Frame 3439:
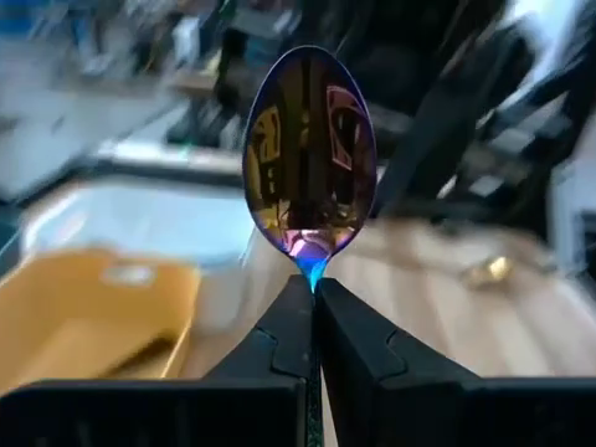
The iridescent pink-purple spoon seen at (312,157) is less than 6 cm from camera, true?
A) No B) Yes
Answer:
A
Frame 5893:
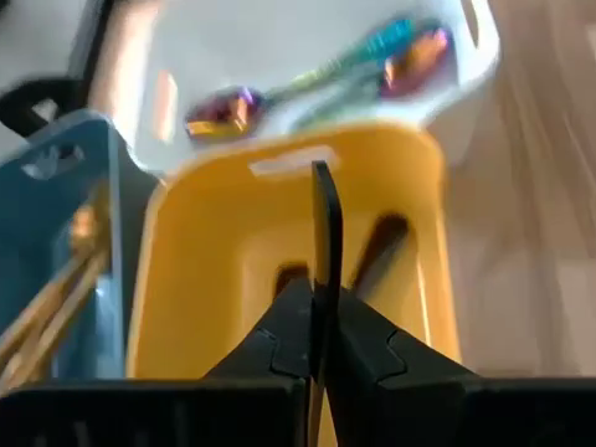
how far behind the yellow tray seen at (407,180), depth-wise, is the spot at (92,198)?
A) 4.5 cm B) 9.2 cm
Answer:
B
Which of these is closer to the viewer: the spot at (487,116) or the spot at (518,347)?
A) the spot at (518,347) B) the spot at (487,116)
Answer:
A
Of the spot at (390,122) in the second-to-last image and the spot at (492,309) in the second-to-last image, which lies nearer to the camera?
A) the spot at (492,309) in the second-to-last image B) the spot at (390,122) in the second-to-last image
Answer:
B
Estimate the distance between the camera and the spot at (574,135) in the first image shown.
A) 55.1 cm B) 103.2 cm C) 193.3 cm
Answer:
A
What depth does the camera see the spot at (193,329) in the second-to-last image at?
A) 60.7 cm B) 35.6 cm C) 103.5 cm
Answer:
B
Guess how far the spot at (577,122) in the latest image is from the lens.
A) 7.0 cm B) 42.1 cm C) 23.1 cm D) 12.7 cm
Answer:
C
